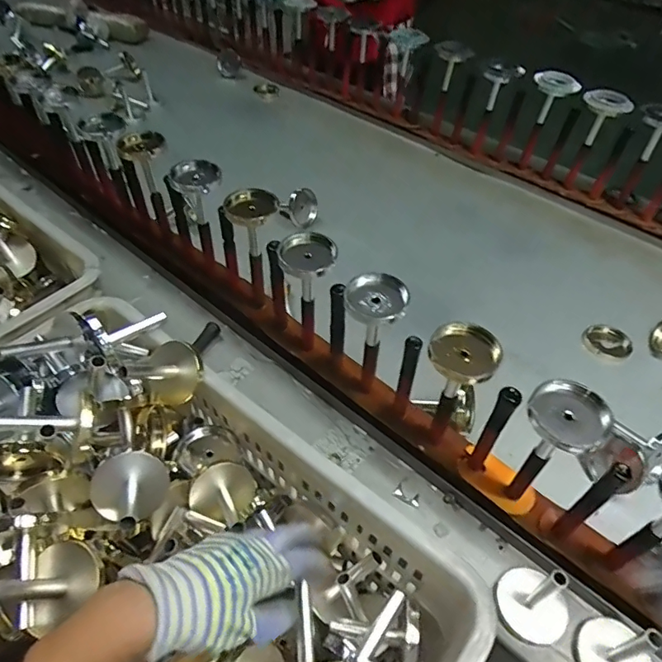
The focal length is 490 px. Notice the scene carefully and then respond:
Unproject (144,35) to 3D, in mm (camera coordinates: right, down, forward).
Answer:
(-602, -958, 1589)

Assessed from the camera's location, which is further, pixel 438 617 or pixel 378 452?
pixel 378 452

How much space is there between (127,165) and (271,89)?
0.690m

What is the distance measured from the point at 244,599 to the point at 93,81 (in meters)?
1.386

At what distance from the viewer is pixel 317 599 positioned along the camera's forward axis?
470 millimetres

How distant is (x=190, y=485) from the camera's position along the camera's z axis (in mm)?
487

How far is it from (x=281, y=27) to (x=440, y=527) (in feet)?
4.119

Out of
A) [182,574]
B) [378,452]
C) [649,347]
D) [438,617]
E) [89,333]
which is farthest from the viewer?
[649,347]

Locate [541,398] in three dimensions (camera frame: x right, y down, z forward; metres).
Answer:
(0.179, 0.057, 0.419)

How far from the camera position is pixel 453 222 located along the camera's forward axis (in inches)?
36.45

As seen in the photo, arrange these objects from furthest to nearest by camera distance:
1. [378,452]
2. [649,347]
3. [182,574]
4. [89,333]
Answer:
[649,347]
[378,452]
[89,333]
[182,574]

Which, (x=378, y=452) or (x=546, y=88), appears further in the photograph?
(x=546, y=88)

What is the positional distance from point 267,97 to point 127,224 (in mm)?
655

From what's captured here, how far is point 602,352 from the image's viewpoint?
0.704 meters

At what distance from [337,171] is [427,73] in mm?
281

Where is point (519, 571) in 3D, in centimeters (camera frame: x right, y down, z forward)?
(18.7, 23.8, 48.6)

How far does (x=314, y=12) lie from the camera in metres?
1.171

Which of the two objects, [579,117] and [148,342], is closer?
[148,342]

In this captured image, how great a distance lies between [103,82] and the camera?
1323mm

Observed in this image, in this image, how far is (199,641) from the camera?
31.2cm

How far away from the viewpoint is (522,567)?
49.2 cm

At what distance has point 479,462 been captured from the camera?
0.531 m

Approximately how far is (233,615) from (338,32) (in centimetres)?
119.1
